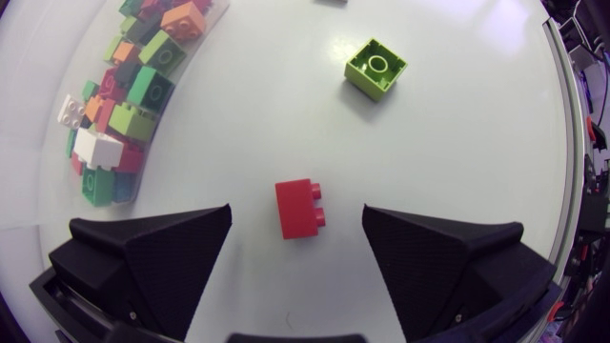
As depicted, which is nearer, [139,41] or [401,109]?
[139,41]

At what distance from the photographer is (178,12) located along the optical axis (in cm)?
12.1

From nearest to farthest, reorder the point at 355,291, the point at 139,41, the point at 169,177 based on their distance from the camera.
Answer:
the point at 139,41, the point at 355,291, the point at 169,177

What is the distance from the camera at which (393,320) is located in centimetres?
12.2

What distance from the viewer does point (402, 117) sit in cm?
14.2

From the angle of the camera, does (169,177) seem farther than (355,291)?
Yes

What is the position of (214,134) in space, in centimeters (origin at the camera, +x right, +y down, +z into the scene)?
(-6.2, -1.6, 15.6)

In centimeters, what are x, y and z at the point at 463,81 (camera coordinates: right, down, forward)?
(14.7, -6.5, 13.9)

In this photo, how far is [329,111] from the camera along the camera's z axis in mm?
148

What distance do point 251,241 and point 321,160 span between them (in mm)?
76

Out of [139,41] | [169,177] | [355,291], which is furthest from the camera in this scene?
[169,177]

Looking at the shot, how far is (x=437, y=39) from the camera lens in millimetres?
146

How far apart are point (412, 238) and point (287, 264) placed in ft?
0.33

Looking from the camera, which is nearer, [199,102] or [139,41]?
[139,41]

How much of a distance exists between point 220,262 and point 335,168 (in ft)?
0.36

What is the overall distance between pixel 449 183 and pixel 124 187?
0.26m

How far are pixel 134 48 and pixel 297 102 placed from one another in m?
0.12

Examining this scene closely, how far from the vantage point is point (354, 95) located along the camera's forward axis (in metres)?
0.15

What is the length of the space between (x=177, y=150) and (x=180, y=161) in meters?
0.01

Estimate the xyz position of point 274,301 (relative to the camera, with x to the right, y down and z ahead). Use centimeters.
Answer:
(-1.7, 11.0, 13.5)

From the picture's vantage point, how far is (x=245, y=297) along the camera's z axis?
0.14m

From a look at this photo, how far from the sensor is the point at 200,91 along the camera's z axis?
16.2 centimetres

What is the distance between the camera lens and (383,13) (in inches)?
6.06
